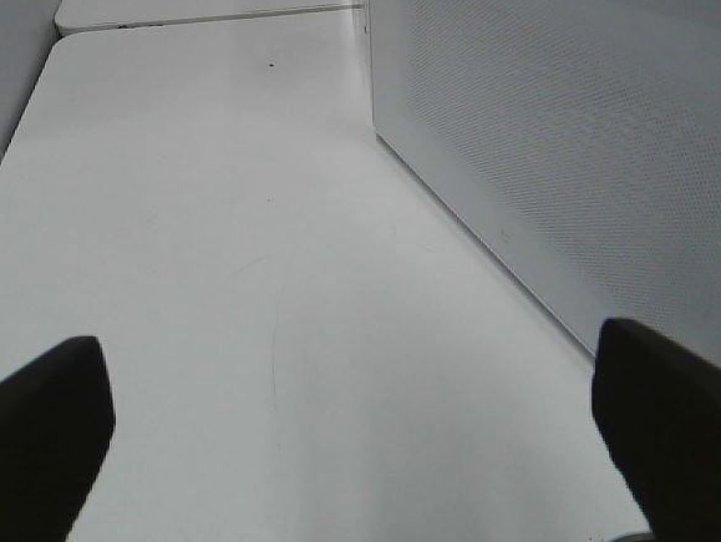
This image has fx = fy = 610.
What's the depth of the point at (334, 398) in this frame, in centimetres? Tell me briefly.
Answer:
In camera coordinates, the point at (334, 398) has a depth of 39.0 cm.
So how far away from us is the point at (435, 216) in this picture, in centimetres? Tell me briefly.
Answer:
Seen from the camera, the point at (435, 216) lies at a depth of 48.2 cm.
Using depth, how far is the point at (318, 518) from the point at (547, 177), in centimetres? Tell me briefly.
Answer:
The real-world distance between the point at (318, 518) and the point at (547, 177) is approximately 23.0 cm.
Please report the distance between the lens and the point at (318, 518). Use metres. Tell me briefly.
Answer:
The distance between the lens and the point at (318, 518) is 0.346 m.
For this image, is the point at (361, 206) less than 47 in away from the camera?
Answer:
Yes
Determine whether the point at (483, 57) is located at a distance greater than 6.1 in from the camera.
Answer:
Yes
